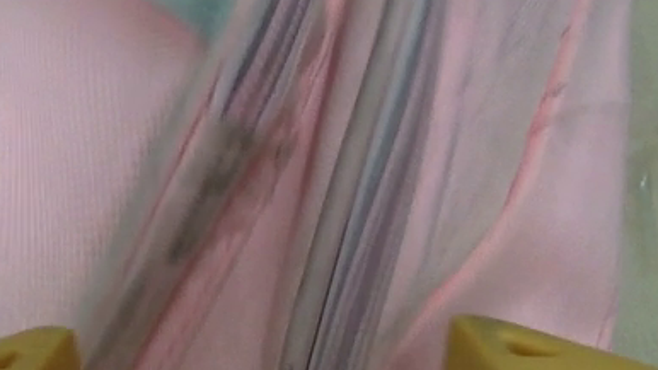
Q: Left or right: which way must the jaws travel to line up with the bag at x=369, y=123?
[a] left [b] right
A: b
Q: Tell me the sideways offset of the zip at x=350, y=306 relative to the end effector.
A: Right: 14 mm.
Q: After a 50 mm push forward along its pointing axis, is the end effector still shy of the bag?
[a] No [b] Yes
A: a
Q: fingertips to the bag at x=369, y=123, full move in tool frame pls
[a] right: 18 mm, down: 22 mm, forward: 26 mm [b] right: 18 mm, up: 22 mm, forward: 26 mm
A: b
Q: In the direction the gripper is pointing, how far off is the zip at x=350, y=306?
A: 9 mm.
